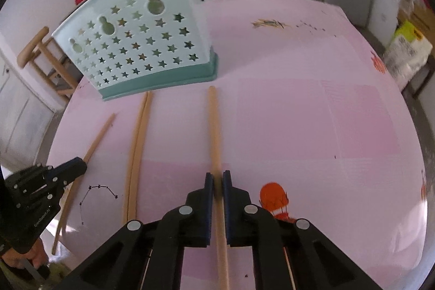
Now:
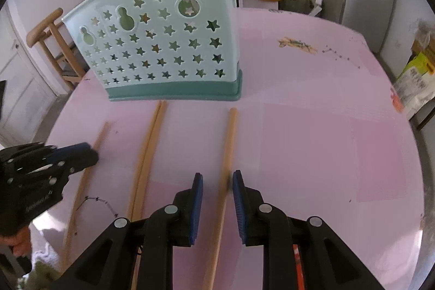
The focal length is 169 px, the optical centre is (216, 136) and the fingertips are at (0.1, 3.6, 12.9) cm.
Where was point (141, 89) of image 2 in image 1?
[129, 85]
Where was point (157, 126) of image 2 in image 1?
[145, 116]
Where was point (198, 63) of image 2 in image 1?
[173, 52]
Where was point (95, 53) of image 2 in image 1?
[85, 59]
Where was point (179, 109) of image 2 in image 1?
[164, 97]
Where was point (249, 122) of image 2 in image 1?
[226, 97]
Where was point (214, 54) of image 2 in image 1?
[185, 42]
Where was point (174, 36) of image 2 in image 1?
[149, 33]
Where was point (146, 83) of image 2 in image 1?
[133, 78]
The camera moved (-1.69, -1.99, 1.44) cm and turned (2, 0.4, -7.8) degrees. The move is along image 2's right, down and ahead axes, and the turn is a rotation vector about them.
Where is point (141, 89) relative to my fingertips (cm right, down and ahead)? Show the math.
Same point in image 1: (129, 85)
Lens distortion: too large to triangulate
Estimated depth ≈ 17.9 cm
Right of the camera ≈ -8.8 cm
Down from the camera ≈ -5.6 cm
From the fingertips = (right, down, depth) - fingertips = (-8.8, -5.6, 17.9) - (0.1, 3.6, 12.9) = (-8.9, -9.2, 5.0) cm
Would the fingertips close on that exact spot? no
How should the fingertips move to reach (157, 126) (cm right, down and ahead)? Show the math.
Same point in image 1: (145, 116)
Lens distortion: too large to triangulate
Estimated depth ≈ 16.4 cm
Right of the camera ≈ -5.9 cm
Down from the camera ≈ -1.1 cm
From the fingertips = (right, down, depth) - fingertips = (-5.9, -1.1, 16.4) - (0.1, 3.6, 12.9) = (-6.0, -4.7, 3.5) cm
Would the fingertips close on that exact spot? no
